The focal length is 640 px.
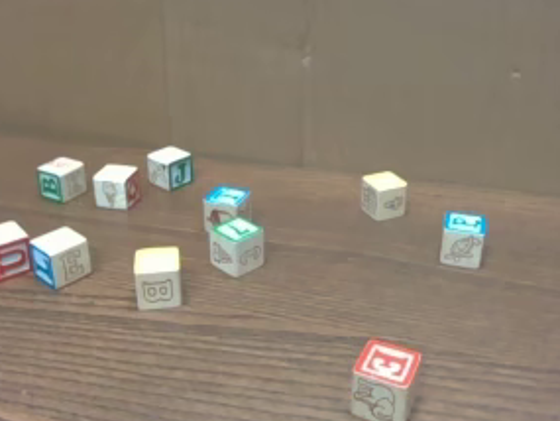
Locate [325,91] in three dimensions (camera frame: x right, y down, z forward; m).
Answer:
(0.044, -0.116, 0.620)

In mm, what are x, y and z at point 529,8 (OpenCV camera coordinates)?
(212, -171, 534)

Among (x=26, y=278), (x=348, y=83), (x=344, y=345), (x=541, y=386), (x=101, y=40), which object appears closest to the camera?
(x=541, y=386)

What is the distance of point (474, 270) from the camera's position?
1.590ft

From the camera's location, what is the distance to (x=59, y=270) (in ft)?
1.490

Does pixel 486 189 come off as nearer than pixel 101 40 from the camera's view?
Yes

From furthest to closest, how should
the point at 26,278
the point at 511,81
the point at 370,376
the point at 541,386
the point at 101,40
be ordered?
1. the point at 101,40
2. the point at 511,81
3. the point at 26,278
4. the point at 541,386
5. the point at 370,376

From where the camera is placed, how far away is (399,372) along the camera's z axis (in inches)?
13.20

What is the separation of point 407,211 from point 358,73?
0.140 metres

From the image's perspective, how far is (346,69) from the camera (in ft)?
1.980

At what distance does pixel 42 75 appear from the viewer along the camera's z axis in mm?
720

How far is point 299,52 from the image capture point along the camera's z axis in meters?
0.610

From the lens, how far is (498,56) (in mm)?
559

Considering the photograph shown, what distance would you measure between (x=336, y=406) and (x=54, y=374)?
0.545ft

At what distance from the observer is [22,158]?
0.677m

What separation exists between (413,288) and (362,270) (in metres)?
0.042

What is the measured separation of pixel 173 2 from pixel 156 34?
0.130 feet

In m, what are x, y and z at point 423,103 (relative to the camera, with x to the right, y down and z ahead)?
(0.135, -0.101, 0.597)

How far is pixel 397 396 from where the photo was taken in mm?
328

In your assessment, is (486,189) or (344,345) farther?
(486,189)

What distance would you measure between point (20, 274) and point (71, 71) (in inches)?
12.15

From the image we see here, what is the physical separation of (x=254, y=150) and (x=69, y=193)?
194 millimetres

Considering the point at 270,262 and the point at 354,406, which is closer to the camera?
the point at 354,406
